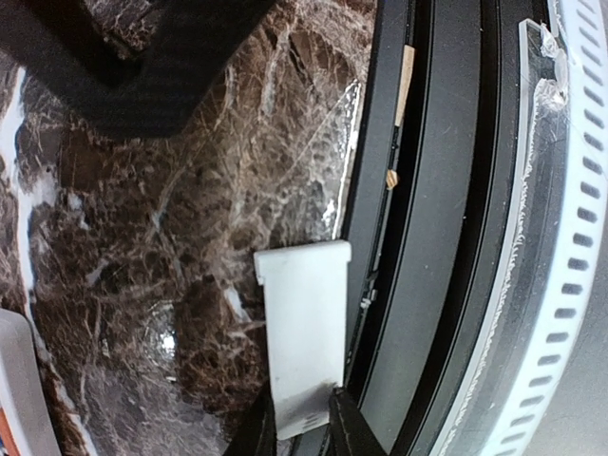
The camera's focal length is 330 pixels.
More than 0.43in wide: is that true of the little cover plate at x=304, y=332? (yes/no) yes
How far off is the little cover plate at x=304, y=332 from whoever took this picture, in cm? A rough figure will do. around 9cm
